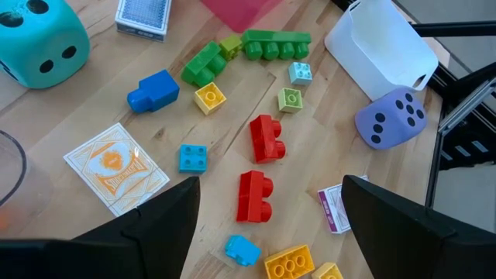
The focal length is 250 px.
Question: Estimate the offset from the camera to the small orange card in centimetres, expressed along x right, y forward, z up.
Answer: (-13.7, 27.4, -3.9)

